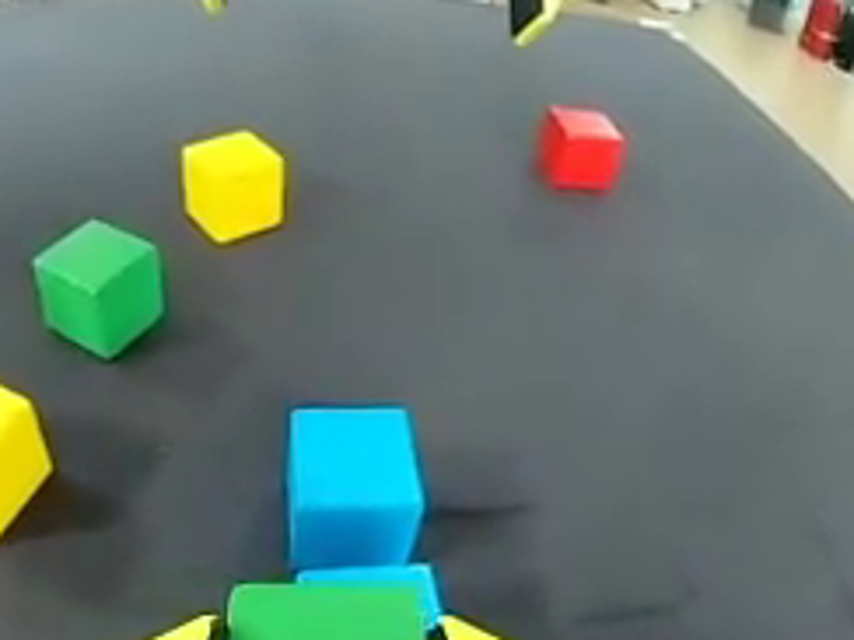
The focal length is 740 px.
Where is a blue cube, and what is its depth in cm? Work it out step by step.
Pixel: (351, 463)
Edge pixels: (287, 491), (420, 486)
Span in the image = sqrt((420 - 287)**2 + (491 - 486)**2) = 133 px
True span ~ 3.1 cm
Distance from the camera = focal length * true span / span in the image = 740 * 3.1 / 133 = 17.2 cm
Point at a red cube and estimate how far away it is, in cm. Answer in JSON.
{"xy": [586, 148], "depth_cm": 33.0}
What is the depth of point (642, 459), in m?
0.222
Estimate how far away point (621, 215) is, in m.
0.331
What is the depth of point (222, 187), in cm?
27.4
